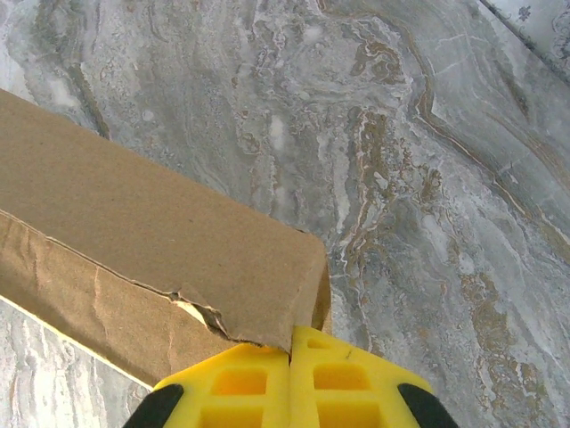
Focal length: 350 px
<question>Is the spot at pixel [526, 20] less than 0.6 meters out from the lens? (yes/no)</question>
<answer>yes</answer>
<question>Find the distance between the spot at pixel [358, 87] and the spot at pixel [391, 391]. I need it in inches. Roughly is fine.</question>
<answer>It comes to 12 inches.</answer>
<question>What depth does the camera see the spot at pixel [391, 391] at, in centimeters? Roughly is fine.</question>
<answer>Approximately 6 centimeters.</answer>
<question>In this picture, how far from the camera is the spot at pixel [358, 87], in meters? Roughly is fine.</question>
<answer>Close to 0.32 meters.</answer>
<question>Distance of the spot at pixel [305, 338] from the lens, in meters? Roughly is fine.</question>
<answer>I'd say 0.08 meters.</answer>
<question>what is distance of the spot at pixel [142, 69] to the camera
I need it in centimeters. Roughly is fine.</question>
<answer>32 centimeters from the camera.</answer>
